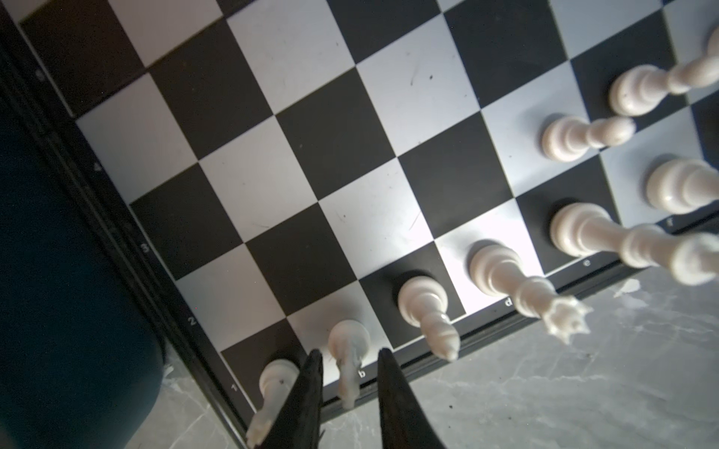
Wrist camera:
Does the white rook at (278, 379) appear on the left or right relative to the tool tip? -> left
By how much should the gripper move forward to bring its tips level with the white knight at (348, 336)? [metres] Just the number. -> 0.01
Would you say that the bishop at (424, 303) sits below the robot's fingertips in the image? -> no
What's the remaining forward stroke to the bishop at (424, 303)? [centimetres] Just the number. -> 1
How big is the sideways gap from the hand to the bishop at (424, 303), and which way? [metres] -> 0.03 to the right
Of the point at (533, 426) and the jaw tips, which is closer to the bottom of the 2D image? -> the point at (533, 426)
